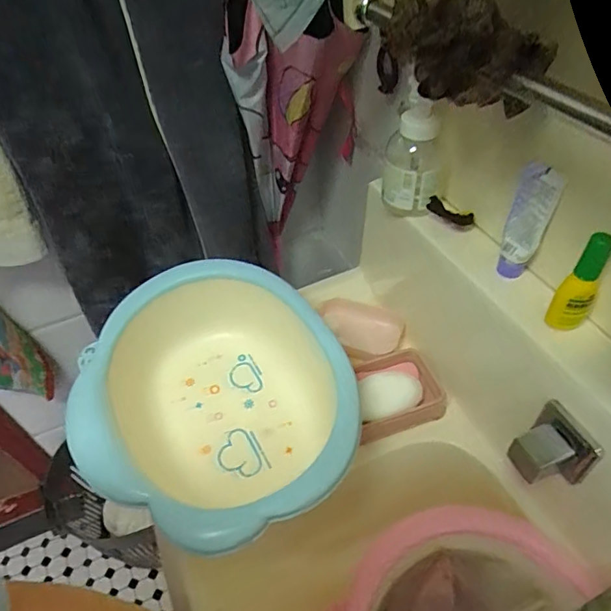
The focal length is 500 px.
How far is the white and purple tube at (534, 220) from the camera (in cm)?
47.0
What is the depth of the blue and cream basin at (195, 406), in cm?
54.8
